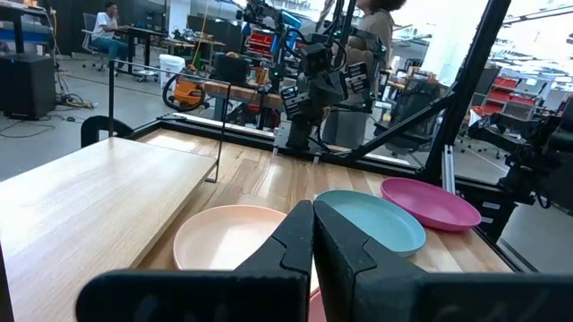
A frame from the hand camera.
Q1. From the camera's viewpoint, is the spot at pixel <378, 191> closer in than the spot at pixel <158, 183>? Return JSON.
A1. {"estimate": false}

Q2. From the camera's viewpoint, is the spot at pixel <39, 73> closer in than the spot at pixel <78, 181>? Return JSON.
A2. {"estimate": false}

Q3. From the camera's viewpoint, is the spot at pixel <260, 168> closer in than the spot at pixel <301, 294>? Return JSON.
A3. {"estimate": false}

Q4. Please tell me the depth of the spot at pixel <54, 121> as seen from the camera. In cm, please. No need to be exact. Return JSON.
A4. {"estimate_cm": 291}

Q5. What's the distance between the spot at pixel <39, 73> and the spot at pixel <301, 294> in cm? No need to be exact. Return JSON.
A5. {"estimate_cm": 388}

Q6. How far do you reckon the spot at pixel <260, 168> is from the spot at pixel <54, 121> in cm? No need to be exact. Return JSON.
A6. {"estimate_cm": 327}

